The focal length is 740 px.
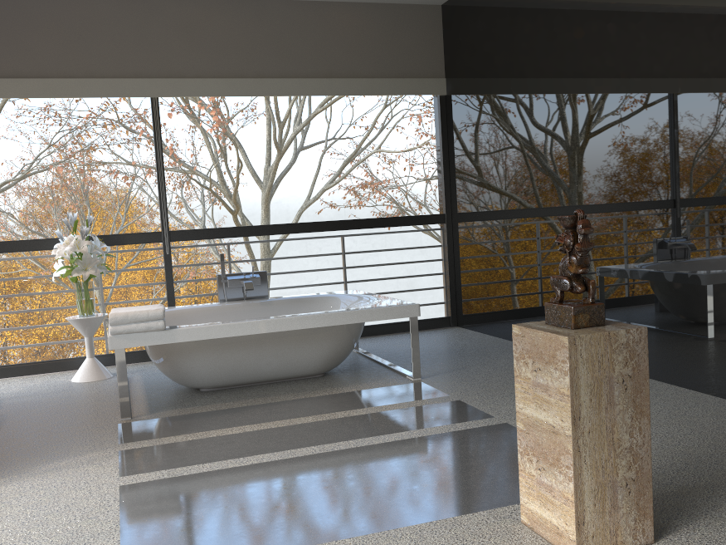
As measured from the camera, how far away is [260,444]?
3.65m

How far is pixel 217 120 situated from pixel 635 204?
11476mm

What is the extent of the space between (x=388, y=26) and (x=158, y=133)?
228 cm

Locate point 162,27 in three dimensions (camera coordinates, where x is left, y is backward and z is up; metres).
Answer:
(1.65, -6.04, 2.01)

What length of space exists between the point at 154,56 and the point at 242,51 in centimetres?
73

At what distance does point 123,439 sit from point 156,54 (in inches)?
136

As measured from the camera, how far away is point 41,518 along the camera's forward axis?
2.86 meters

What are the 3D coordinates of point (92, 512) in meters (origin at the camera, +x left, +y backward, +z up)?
(1.07, -2.89, -0.95)

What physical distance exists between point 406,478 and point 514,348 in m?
0.88

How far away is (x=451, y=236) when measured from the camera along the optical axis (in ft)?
22.9

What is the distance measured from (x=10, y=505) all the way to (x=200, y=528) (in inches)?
36.6

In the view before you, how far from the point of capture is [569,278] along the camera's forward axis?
2.39 meters

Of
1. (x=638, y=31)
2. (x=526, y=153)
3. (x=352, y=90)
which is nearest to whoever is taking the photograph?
(x=638, y=31)

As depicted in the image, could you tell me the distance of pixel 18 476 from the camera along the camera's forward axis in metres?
3.38

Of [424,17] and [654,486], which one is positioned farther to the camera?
[424,17]

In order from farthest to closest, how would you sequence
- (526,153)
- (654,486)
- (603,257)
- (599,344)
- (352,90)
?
1. (352,90)
2. (526,153)
3. (603,257)
4. (654,486)
5. (599,344)

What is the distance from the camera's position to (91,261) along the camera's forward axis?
17.8 ft

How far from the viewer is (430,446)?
3.46 metres

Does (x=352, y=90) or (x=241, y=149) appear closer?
(x=352, y=90)

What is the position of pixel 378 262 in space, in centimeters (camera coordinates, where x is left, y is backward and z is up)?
(-18, -857, 12)

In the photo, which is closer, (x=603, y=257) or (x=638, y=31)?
(x=638, y=31)

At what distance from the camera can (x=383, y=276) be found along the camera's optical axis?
28.3 feet

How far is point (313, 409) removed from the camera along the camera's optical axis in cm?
426
